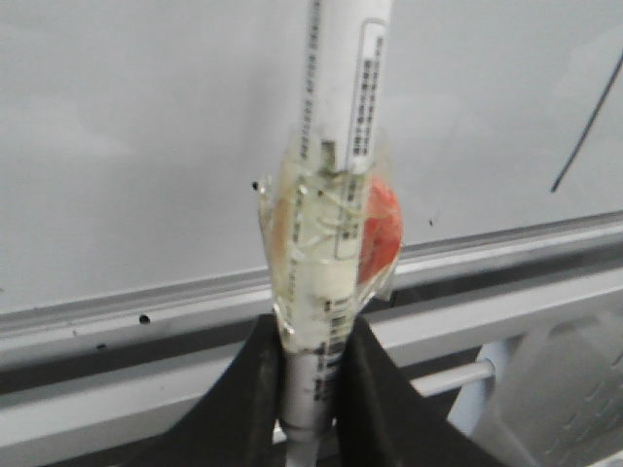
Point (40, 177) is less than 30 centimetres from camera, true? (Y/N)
Y
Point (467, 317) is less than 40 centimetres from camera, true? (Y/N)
Y
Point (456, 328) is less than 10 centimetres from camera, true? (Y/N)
N
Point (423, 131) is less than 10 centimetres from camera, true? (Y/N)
N
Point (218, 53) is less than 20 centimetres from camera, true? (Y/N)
Y
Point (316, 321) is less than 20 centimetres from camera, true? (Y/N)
Y
